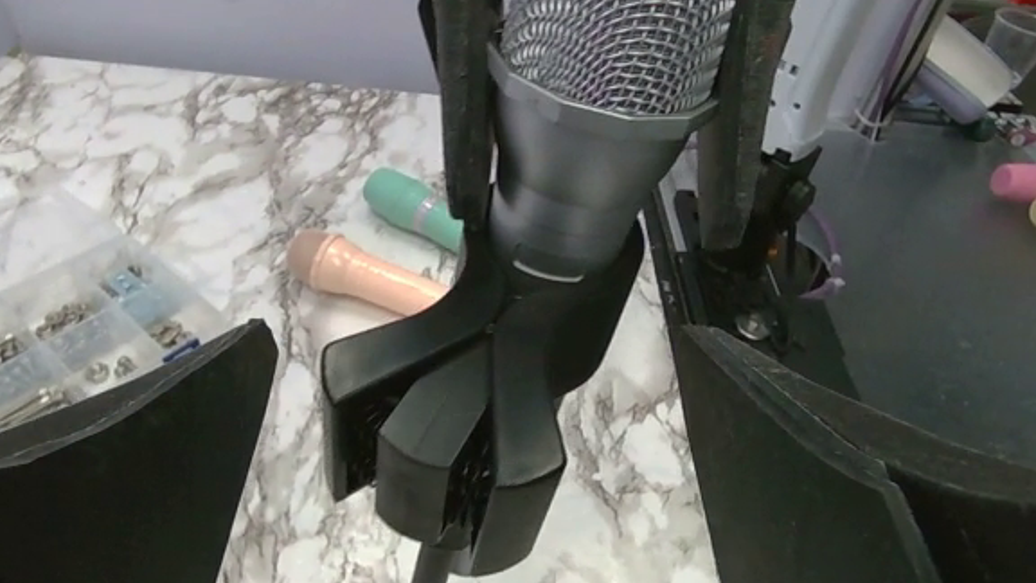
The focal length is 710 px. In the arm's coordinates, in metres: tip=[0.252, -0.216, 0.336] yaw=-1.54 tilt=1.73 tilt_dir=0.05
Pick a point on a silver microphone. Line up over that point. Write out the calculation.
Silver microphone: at (605, 60)
Spot straight below the gripper: (478, 345)
Offset right in the picture ≈ 0.020 m
Offset up in the picture ≈ 0.020 m
Picture right, in the arm's axes = (cos(yaw), sin(yaw)) = (cos(-1.54), sin(-1.54)) = (0.031, -1.000)
Picture up, in the arm's axes = (-sin(yaw), cos(yaw)) = (1.000, 0.031)
Move = offset right × picture right + offset up × picture up = 0.020 × (0.031, -1.000) + 0.020 × (1.000, 0.031) = (0.021, -0.019) m
Target = tip + move = (0.252, -0.216) + (0.021, -0.019) = (0.273, -0.235) m
Length of the move = √(0.021² + (-0.019)²) = 0.028 m
Lined up to begin with (within 0.02 m)? 0.028 ≥ 0.02, so no
